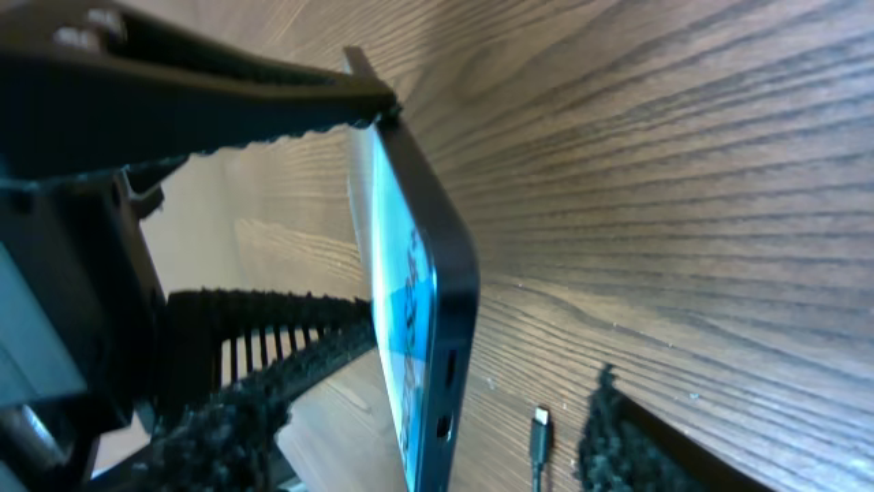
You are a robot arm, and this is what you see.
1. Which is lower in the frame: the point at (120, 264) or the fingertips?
the fingertips
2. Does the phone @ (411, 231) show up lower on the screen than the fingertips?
no
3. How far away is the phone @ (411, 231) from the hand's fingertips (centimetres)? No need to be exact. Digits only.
4
